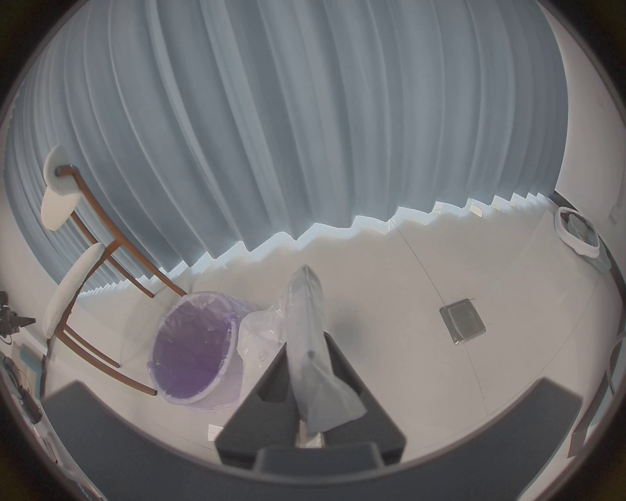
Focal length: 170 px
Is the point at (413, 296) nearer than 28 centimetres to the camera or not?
no
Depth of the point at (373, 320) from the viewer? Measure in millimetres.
442 millimetres
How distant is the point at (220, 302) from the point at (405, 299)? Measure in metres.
0.491 metres
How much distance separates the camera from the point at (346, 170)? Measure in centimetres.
53.6 centimetres
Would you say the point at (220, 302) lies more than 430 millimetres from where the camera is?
no
